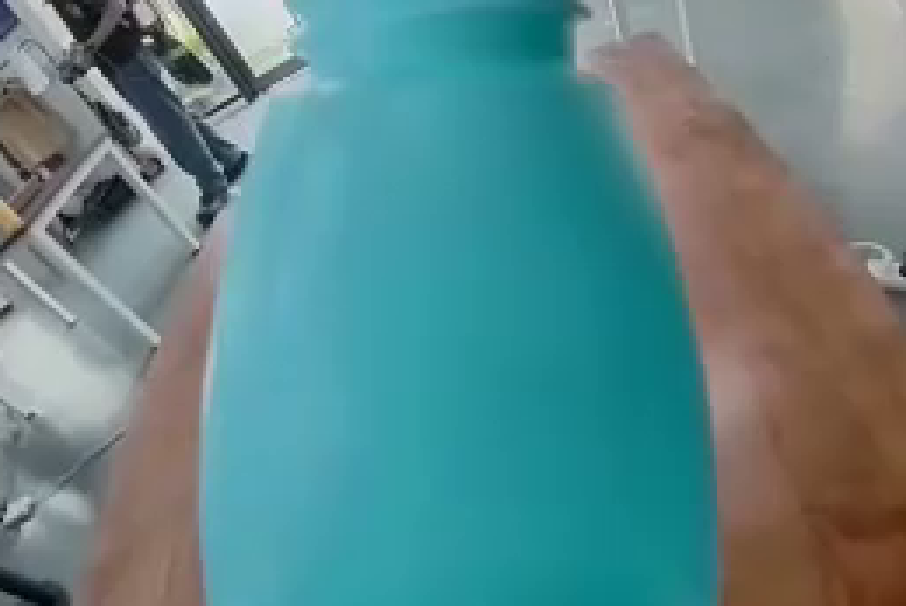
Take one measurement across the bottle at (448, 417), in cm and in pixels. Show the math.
Real size ≈ 7.6 cm
Endpoints: (204, 429), (704, 406)
Size in pixels = sqrt((704 - 204)^2 + (429 - 406)^2) = 501 px
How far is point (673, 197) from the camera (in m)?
0.352
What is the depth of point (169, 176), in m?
3.449
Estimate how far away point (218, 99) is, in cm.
377.5
